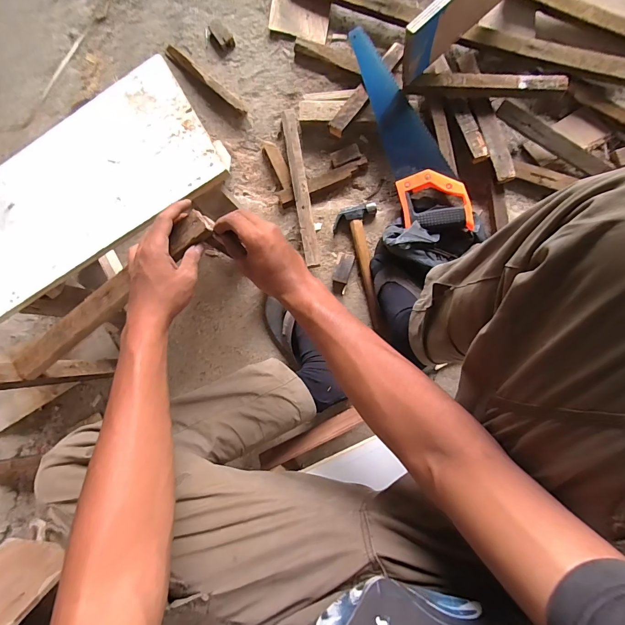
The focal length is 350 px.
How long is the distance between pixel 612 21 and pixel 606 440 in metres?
0.758

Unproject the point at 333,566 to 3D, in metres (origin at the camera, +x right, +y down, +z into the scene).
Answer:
(0.022, 0.259, 0.357)

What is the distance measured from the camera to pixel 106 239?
0.502 meters

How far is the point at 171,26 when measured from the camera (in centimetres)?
79.8

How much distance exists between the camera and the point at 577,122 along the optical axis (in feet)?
2.172

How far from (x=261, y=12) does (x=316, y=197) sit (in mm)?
437

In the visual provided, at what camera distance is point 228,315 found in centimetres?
75.4

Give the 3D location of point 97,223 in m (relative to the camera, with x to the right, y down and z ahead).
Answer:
(-0.310, -0.129, 0.505)

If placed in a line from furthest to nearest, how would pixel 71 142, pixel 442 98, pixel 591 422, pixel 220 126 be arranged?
pixel 220 126
pixel 442 98
pixel 71 142
pixel 591 422

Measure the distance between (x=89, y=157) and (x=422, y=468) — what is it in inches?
23.93

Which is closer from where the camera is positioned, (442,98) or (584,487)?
(584,487)

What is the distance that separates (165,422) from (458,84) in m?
0.716

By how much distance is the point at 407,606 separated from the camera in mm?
264

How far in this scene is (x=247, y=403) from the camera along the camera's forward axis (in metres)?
0.549

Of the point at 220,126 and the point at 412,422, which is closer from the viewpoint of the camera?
the point at 412,422

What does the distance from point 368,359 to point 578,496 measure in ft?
0.610

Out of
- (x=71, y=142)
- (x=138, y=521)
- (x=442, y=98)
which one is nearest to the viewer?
(x=138, y=521)

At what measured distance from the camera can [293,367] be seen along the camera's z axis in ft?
2.302

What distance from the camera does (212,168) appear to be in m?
0.490

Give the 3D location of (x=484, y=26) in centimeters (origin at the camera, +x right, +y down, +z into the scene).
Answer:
(33.1, -55.0, 67.4)

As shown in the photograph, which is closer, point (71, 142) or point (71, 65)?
point (71, 142)

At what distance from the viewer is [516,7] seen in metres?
0.656

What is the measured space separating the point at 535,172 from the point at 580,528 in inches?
25.08
